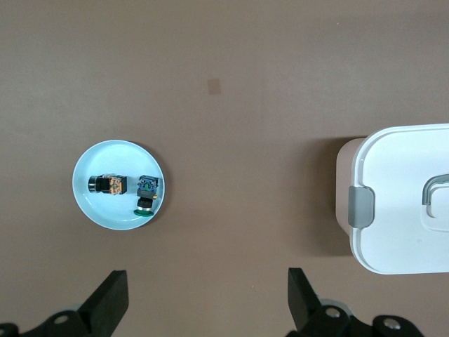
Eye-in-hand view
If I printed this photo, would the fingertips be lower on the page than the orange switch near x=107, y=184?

yes

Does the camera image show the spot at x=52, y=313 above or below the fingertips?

below

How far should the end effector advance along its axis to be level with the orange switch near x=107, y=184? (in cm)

36.4

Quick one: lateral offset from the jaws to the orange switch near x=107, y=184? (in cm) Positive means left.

+22.2

